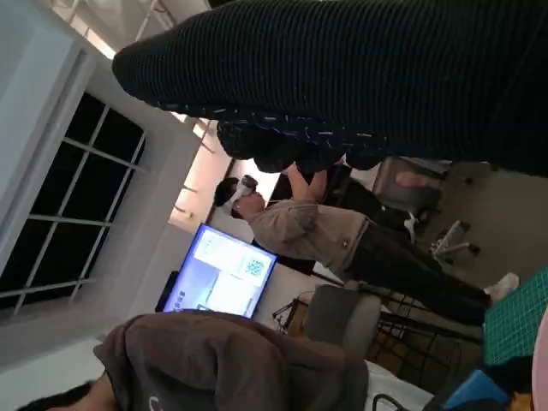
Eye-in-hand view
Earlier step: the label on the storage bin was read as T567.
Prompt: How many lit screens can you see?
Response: One

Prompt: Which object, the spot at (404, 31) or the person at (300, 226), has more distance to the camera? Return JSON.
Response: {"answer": "person at (300, 226)"}

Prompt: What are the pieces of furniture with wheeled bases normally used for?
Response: Sitting on

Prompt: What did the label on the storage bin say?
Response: T567

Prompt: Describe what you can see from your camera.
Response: The view is tilted sideways and shows an indoor room with a person wearing a white headset, a lit screen, chairs, a dark paned window and someone in a dark top close by.

